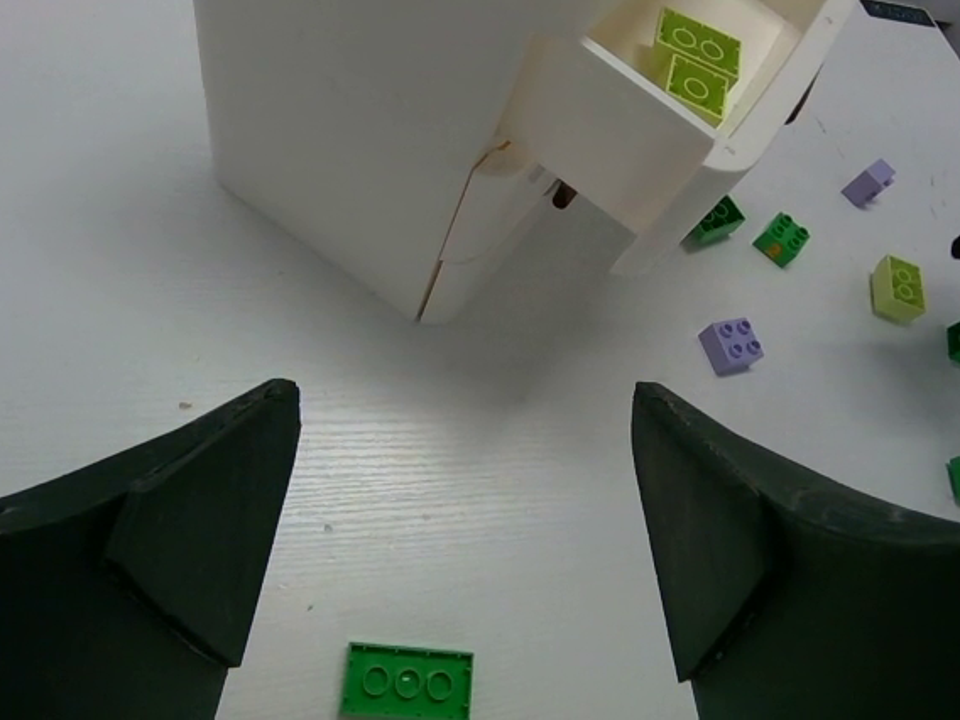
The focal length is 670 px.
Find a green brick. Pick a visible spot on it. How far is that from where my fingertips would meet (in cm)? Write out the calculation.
Where the fingertips would meet: at (461, 395), depth: about 14.9 cm
Green brick: at (391, 681), depth: about 32.7 cm
Forward = object depth - fingertip depth = 32.7 - 14.9 = 17.8 cm
Right of the fingertips: about -4.2 cm
Down from the fingertips: about 16.3 cm
Straight-line distance = sqrt(forward^2 + right^2 + down^2) = sqrt(17.8^2 + (-4.2)^2 + 16.3^2) = 24.5 cm
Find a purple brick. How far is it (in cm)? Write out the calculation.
Pixel: (732, 349)
Opposite edges: (719, 321), (743, 369)
Apparent span = sqrt((743 - 719)^2 + (369 - 321)^2) = 54 px
True span: about 3.8 cm
Distance from the camera = focal length * true span / apparent span = 670 * 3.8 / 54 = 47.1 cm
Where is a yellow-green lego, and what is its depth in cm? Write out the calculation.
Pixel: (898, 298)
Opposite edges: (893, 256), (901, 324)
Apparent span = sqrt((901 - 893)^2 + (324 - 256)^2) = 68 px
True span: about 5.8 cm
Distance from the camera = focal length * true span / apparent span = 670 * 5.8 / 68 = 57.1 cm
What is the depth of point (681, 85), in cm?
32.6
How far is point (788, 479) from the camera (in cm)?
8.9
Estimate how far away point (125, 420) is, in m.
0.357
